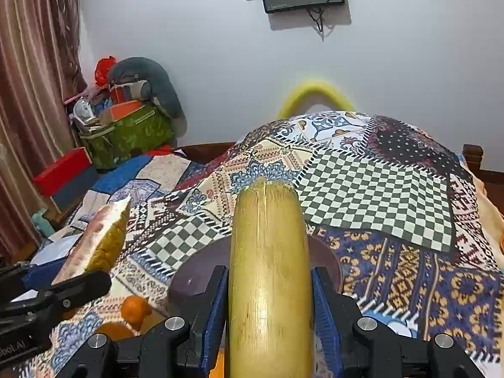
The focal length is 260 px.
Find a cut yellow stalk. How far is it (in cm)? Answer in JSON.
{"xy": [269, 372], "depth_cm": 7.7}
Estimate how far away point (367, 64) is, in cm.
110.1
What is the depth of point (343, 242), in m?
0.326
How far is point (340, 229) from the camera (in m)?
0.349
